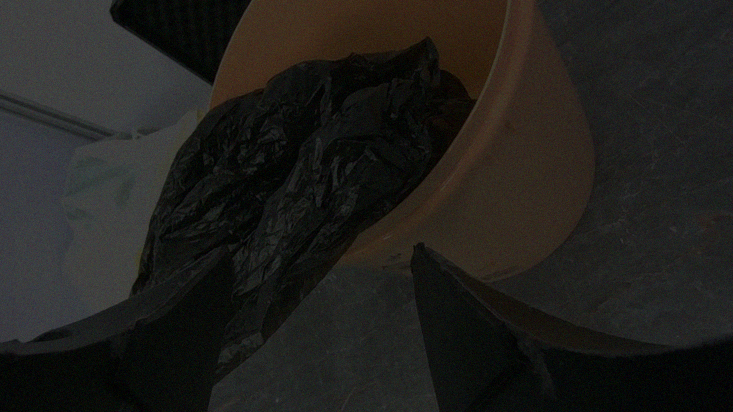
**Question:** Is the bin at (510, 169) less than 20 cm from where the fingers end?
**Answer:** yes

